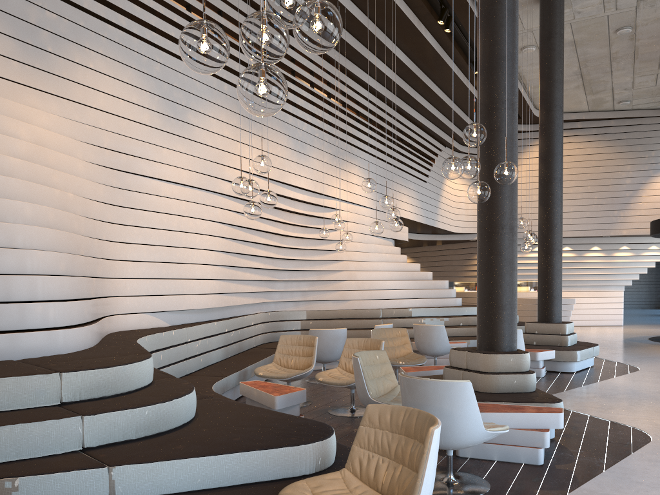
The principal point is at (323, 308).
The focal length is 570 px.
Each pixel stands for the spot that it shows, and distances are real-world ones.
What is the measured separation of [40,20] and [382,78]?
24.7 ft

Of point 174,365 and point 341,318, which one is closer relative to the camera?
point 174,365

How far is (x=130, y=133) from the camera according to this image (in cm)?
581

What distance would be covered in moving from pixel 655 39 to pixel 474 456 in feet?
35.5

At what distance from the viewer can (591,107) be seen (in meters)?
15.5

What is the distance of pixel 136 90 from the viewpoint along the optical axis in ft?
19.3

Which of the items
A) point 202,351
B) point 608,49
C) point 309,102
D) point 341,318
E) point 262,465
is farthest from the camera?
point 608,49

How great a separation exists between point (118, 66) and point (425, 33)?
643cm

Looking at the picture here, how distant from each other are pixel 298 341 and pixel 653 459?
12.6 ft

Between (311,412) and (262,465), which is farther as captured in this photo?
(311,412)

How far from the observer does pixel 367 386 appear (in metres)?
4.67

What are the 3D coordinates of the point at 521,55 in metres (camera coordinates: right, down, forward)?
(4.15, -5.32, 11.92)

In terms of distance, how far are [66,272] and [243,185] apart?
159 centimetres

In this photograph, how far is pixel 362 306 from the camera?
1056cm

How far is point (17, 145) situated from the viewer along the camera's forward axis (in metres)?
4.43

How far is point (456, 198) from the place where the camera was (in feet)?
54.8

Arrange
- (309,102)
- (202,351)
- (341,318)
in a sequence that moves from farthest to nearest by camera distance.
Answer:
(341,318) > (309,102) > (202,351)

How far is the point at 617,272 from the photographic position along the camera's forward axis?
17462 mm

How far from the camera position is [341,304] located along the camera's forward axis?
34.2ft

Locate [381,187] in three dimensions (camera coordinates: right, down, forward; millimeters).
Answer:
(1194, -2500, 11732)

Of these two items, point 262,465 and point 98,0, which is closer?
point 262,465

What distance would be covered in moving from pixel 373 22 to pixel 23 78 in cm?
654

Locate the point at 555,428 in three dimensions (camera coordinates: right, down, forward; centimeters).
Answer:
(176, 90, 431)
